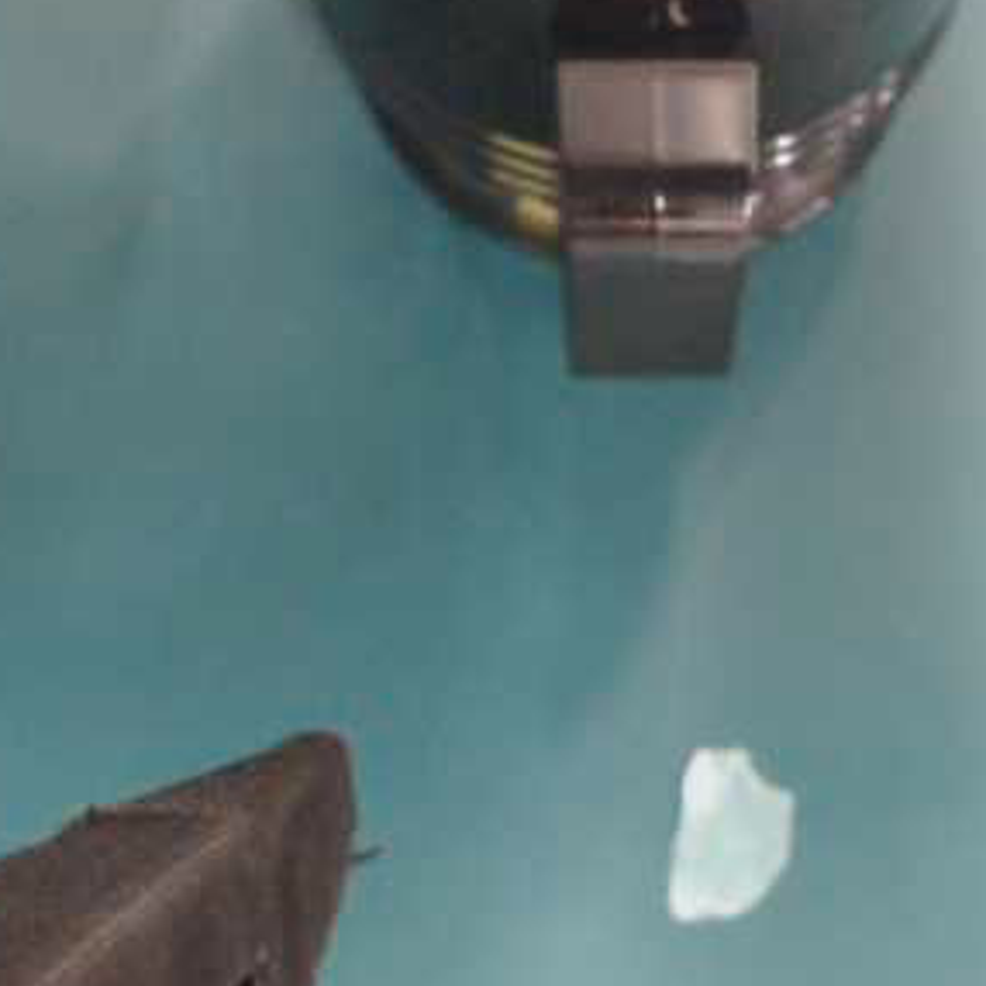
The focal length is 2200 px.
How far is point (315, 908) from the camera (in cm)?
15.5
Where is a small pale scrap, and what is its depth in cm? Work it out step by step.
Location: (732, 836)
Edges: (724, 923), (744, 748)
Span in pixels = sqrt((744 - 724)^2 + (923 - 748)^2) = 176 px
True span ≈ 1.8 cm
Distance = focal length * true span / span in pixels = 2200 * 1.8 / 176 = 22.5 cm
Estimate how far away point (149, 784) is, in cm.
22.7
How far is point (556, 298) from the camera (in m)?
0.241
